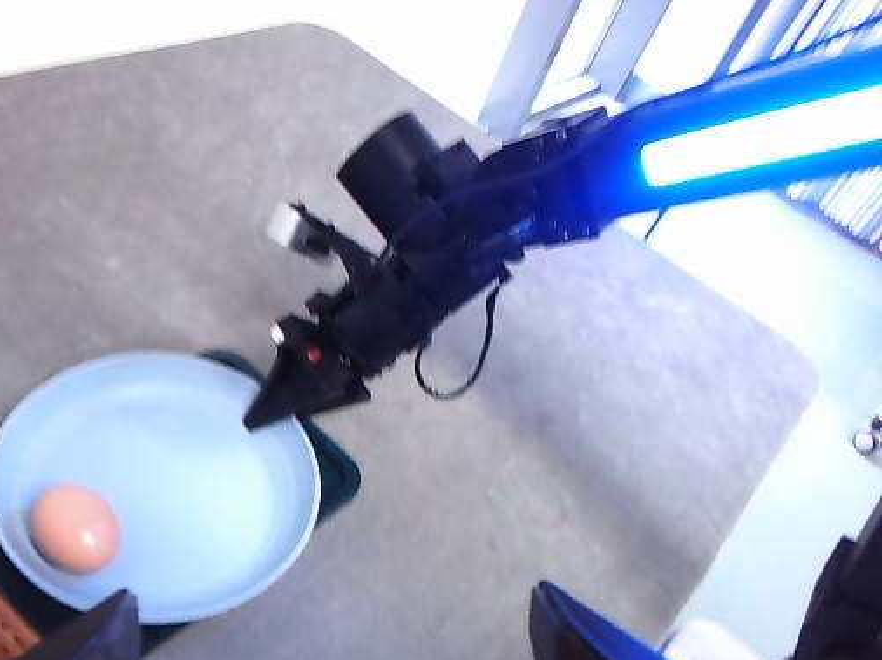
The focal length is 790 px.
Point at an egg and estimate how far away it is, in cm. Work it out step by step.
Pixel: (74, 525)
Edges: (30, 527), (119, 527)
Apparent size = 119 - 30 = 89 px
Actual size: about 4.9 cm
Depth = focal length * actual size / apparent size = 790 * 4.9 / 89 = 43.5 cm
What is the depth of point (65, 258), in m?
0.66
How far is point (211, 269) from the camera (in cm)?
70.2
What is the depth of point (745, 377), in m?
0.84
